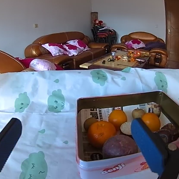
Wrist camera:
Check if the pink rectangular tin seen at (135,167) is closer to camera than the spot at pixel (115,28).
yes
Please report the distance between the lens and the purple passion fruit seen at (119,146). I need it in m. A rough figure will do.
0.15 meters
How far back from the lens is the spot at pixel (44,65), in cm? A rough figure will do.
132 centimeters
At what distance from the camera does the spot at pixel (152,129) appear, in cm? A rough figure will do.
21 centimeters
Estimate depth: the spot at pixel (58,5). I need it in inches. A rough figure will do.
115 inches
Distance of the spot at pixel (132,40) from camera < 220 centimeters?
no
